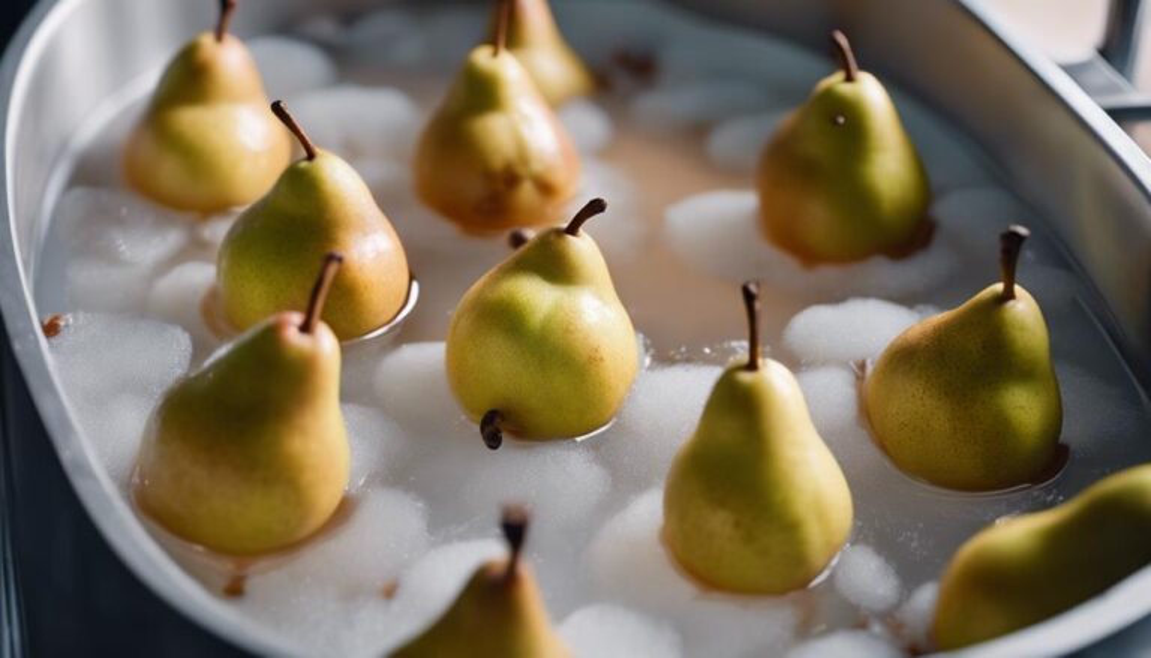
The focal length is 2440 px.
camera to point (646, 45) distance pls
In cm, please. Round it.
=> ~116 centimeters
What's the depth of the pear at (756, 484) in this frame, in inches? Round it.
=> ~31 inches
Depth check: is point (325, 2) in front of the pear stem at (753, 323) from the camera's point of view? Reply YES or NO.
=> NO
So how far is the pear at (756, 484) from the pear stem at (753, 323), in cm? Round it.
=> ~5 centimeters
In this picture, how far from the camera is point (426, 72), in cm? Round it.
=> ~113 centimeters
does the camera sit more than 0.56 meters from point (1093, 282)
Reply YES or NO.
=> YES
